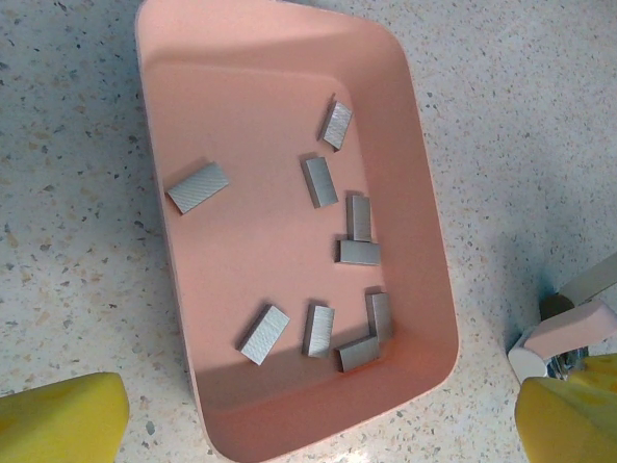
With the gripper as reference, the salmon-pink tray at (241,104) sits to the left.
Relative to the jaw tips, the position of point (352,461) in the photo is lower.
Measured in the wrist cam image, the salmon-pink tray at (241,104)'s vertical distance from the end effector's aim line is 2 in up.
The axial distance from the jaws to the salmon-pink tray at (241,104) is 6 in.
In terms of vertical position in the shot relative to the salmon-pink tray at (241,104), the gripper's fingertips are further down.
